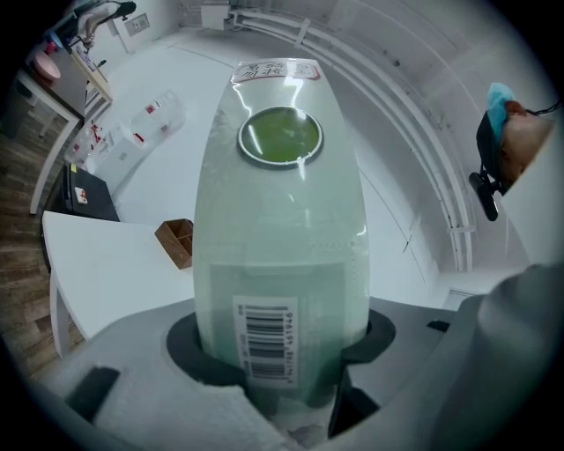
Looking through the camera, the barcode at column 262, row 339 is about 0.051 meters away.
The distance between the lens and the spot at pixel column 370, row 134 is 1.250 meters.
The scene depth at the spot at pixel column 177, row 151 is 0.796 meters.
From the lens, the spot at pixel column 268, row 341 is about 0.051 meters away.
The barcode at column 262, row 339 lies at a distance from the spot at pixel column 177, row 151 of about 1.264 meters.
